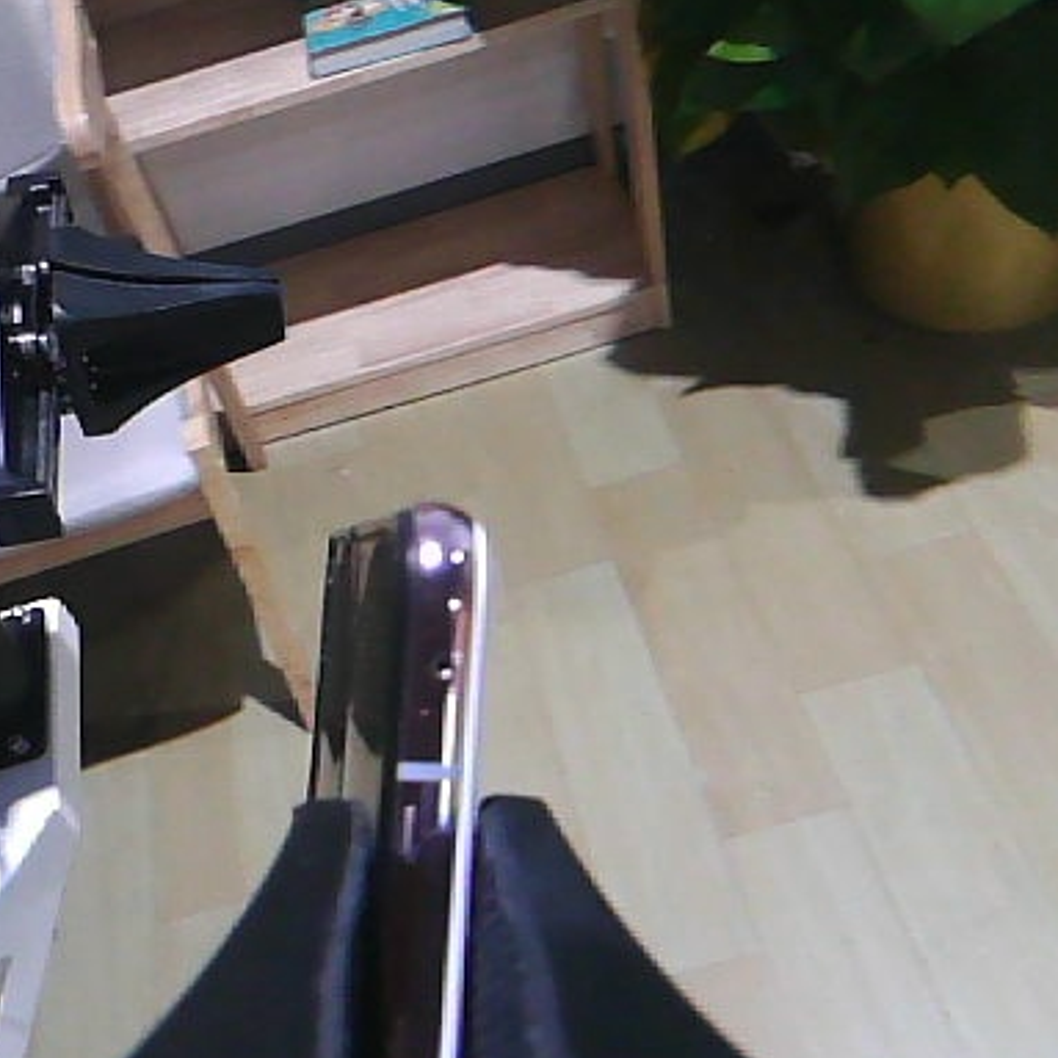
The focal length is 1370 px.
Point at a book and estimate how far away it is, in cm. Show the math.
Pixel: (382, 15)
Edges: (308, 48), (462, 3)
Size in the image = √((462 − 308)² + (48 − 3)²) = 160 px
True size ≈ 17.1 cm
Distance = focal length × true size ÷ size in the image = 1370 × 17.1 ÷ 160 = 146.4 cm
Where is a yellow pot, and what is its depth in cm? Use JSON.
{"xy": [976, 241], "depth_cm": 157.0}
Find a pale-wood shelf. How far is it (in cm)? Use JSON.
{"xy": [446, 247], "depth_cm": 193.2}
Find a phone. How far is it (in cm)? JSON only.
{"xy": [410, 661], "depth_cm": 12.4}
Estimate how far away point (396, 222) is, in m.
2.00
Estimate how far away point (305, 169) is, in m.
1.93
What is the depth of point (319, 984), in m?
0.08
